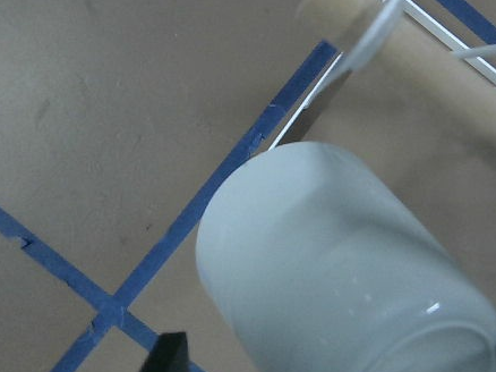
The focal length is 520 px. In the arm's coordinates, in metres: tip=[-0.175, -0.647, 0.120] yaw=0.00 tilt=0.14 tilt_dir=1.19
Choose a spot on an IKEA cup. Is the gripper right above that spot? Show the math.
IKEA cup: pixel (339, 299)
Spot straight below the gripper: (345, 345)
Gap right in the image ≈ -0.005 m
Gap up in the image ≈ 0.021 m
Image right, in the arm's axes = (cos(yaw), sin(yaw)) = (cos(0.00), sin(0.00)) = (1.000, 0.000)
Image up, in the arm's axes = (-sin(yaw), cos(yaw)) = (0.000, 1.000)
Move = gap right * image right + gap up * image up = -0.005 * (1.000, 0.000) + 0.021 * (0.000, 1.000) = (-0.005, 0.021) m
Goal = tip + move = (-0.175, -0.647) + (-0.005, 0.021) = (-0.180, -0.626) m
Length of the move = sqrt((-0.005)^2 + 0.021^2) = 0.022 m
Lined up (within 0.02 m)? 0.022 >= 0.02, so no
